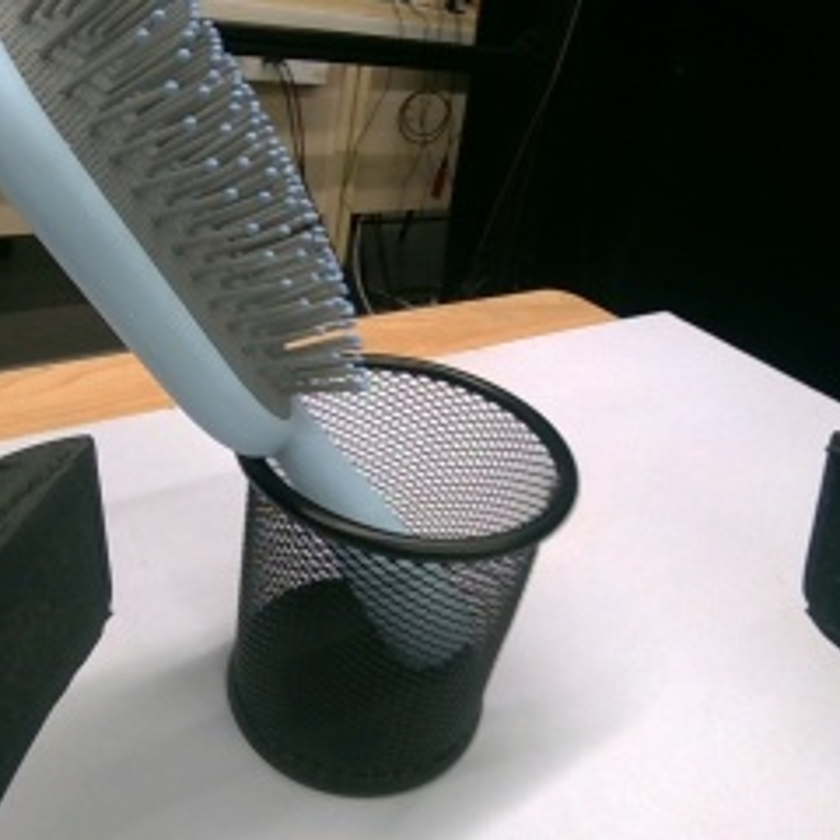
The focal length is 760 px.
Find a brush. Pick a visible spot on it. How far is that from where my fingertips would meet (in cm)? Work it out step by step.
Where the fingertips would meet: at (440, 469), depth ≈ 11.4 cm
Brush: at (92, 92), depth ≈ 12.1 cm
Ahead = object depth - fingertip depth = 12.1 - 11.4 = 0.7 cm
Right of the fingertips ≈ -5.5 cm
Down from the fingertips ≈ -6.0 cm
Straight-line distance = √(ahead² + right² + down²) = √(0.7² + (-5.5)² + (-6.0)²) = 8.2 cm
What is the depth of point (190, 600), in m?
0.269
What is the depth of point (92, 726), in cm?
22.2
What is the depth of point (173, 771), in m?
0.214
